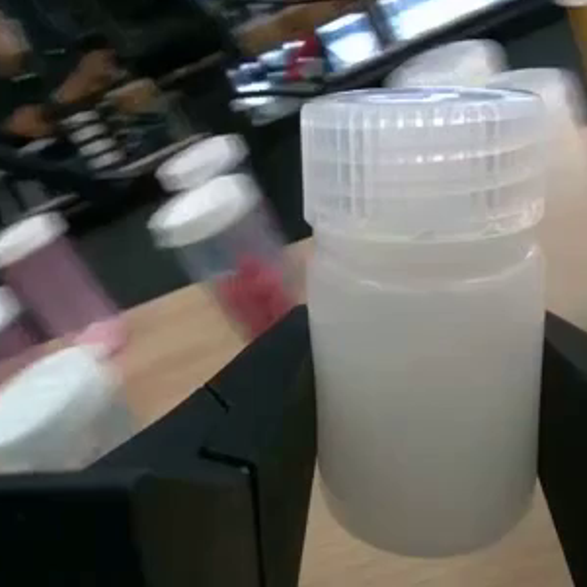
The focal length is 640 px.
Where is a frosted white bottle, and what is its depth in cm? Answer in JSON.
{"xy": [424, 353], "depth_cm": 8.1}
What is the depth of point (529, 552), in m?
0.120
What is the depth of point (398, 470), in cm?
8.6
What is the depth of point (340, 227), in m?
0.082
